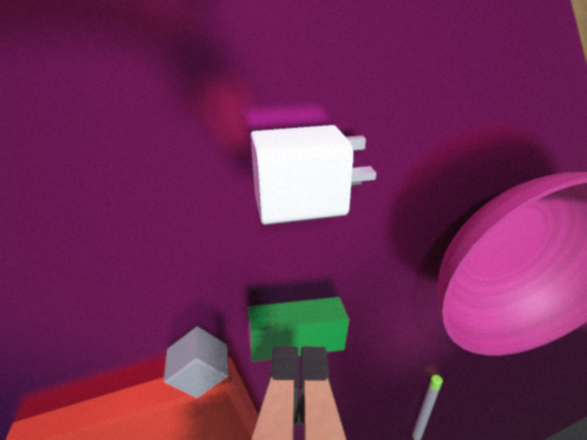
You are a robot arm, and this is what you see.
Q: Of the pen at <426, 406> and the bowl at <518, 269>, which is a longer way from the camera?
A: The pen.
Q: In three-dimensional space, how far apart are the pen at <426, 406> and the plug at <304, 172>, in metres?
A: 0.315 m.
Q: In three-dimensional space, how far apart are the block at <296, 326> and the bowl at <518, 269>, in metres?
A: 0.186 m.
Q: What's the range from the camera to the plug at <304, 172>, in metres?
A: 0.185 m.
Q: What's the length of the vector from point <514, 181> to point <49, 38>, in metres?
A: 0.281 m.
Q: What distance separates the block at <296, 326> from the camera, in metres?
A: 0.261 m.
